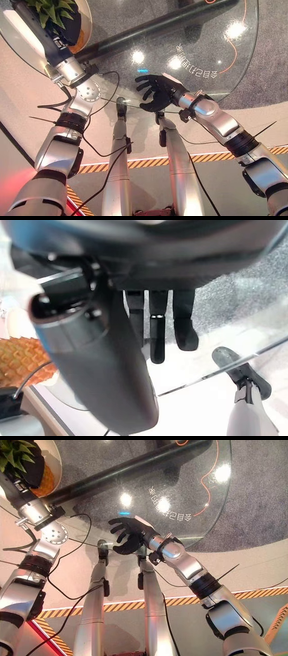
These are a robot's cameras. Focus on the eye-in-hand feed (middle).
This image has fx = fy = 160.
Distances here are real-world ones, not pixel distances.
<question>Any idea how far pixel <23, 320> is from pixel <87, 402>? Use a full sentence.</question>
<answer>The segment joining pixel <23, 320> and pixel <87, 402> has a length of 49.9 centimetres.</answer>
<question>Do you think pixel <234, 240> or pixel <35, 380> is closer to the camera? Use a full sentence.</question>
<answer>In the comparison between pixel <234, 240> and pixel <35, 380>, the closer to the camera is pixel <234, 240>.</answer>
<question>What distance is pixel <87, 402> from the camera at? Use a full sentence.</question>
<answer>The camera is separated from pixel <87, 402> by 5.9 centimetres.</answer>
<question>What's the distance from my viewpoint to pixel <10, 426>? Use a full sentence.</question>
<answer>Pixel <10, 426> sits 16.9 centimetres from the camera.</answer>
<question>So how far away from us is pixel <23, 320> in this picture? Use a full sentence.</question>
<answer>Along the camera's viewing axis, pixel <23, 320> is 43.9 centimetres out.</answer>
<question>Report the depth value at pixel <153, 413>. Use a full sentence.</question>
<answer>The camera is separated from pixel <153, 413> by 7.3 centimetres.</answer>
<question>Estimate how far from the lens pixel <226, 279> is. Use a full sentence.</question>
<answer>The range from the camera to pixel <226, 279> is 44.2 centimetres.</answer>
